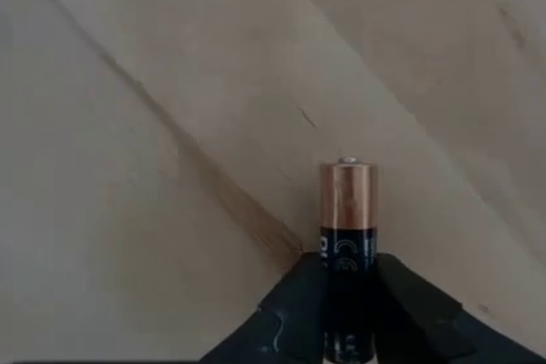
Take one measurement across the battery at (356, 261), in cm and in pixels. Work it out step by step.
True span ≈ 1.2 cm
Endpoints: (322, 261), (376, 261)
Span in pixels = 376 - 322 = 54 px
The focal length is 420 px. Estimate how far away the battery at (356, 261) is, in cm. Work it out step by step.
Distance from the camera = focal length × true span / span in pixels = 420 × 1.2 / 54 = 9.3 cm
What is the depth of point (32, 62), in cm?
10.5
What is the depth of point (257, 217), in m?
0.11
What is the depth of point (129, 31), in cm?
10.5
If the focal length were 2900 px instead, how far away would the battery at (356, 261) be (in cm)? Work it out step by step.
Distance from the camera = focal length × true span / span in pixels = 2900 × 1.2 / 54 = 64.4 cm
